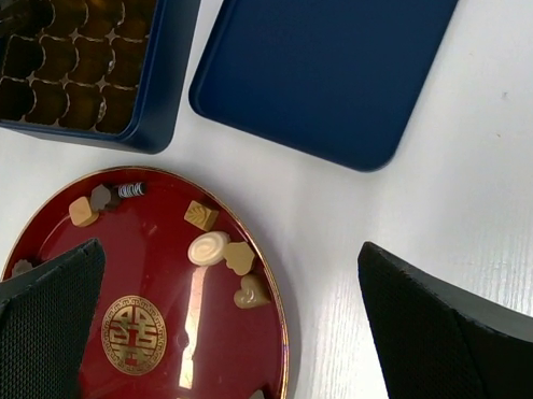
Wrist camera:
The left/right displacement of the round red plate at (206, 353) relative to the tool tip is 2 cm left.
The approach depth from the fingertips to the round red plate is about 4 cm.
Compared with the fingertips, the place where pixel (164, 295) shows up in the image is lower.
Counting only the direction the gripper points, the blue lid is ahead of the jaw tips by 25 cm.
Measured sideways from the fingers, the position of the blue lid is 8 cm right.
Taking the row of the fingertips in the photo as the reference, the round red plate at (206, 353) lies below it.
